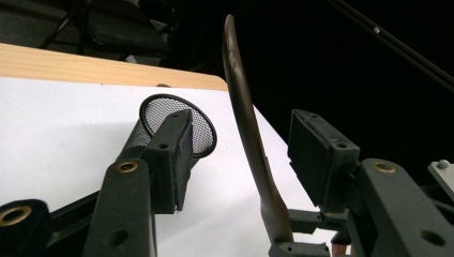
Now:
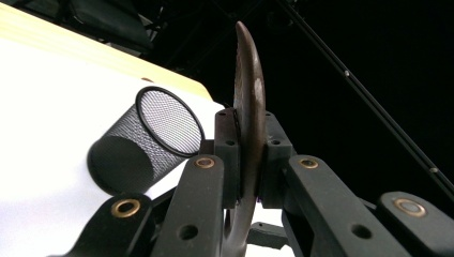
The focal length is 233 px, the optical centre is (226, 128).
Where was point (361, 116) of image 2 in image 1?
[401, 74]
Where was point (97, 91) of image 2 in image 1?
[116, 107]
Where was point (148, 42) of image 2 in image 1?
[164, 46]
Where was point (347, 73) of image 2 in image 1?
[377, 30]
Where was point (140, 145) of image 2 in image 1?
hidden
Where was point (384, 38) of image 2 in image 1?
out of view
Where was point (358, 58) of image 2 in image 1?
[387, 10]
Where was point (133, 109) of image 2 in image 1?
[140, 121]
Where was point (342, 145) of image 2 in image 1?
[383, 109]
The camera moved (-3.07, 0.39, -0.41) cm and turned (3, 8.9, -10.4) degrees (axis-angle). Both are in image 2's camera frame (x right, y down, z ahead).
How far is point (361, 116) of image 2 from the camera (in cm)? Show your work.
Same point in image 1: (401, 74)
Lens distortion: small
With the camera's turn undone = (401, 74) rotated by (-3, -8.9, 10.4) degrees = (354, 117)
Shift in x = 354 - 361 = -7 px, too small to triangulate
Estimated depth ≈ 108.4 cm
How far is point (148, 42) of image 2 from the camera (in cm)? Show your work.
Same point in image 1: (164, 46)
Lens distortion: small
With the camera's turn undone = (164, 46) rotated by (-3, -8.9, 10.4) degrees = (141, 42)
Shift in x = 141 - 148 = -7 px, too small to triangulate
Estimated depth ≈ 108.1 cm
